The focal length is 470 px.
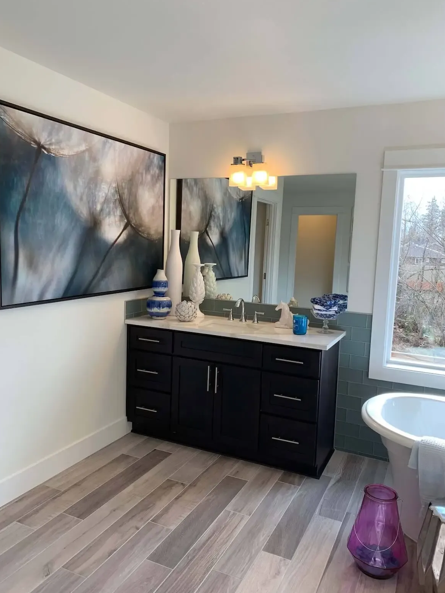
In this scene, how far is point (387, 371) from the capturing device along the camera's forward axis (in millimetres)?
3161

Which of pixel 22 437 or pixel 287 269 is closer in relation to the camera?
pixel 22 437

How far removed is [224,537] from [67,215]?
1.96 metres

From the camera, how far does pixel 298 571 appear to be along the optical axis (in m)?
2.14

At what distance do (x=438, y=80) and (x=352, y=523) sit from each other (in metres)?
2.45

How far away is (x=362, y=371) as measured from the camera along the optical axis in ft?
10.6

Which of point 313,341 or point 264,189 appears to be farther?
point 264,189

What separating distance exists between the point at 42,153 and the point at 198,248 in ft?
4.86

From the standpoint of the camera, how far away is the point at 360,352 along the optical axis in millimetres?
3238

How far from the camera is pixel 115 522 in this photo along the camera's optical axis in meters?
2.45

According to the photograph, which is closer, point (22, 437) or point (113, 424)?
point (22, 437)

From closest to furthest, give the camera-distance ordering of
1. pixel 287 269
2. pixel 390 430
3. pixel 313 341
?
pixel 390 430, pixel 313 341, pixel 287 269

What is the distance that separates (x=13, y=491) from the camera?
2.63m

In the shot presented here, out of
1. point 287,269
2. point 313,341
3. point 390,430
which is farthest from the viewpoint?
point 287,269

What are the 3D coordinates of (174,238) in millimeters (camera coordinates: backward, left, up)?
(-3615, 368, 448)

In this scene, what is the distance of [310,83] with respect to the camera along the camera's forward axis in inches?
107

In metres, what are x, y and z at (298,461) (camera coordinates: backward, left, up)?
(-2.97, -0.47, -1.04)

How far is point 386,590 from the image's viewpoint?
6.74 feet

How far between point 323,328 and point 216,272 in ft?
3.17

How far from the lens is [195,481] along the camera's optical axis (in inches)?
114

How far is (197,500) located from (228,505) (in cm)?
18

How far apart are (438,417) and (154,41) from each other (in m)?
2.58

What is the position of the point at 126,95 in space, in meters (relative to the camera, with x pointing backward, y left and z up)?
(-3.06, 0.62, 1.31)
